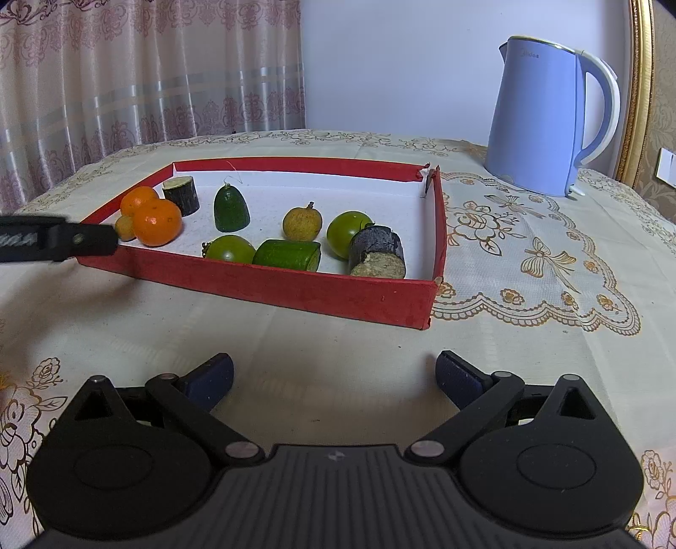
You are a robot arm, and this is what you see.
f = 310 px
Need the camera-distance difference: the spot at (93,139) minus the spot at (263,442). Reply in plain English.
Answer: Measured from the camera, the spot at (93,139) sits behind the spot at (263,442) by 568 mm.
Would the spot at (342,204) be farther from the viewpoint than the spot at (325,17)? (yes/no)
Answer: No
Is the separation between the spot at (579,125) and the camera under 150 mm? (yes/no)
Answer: No
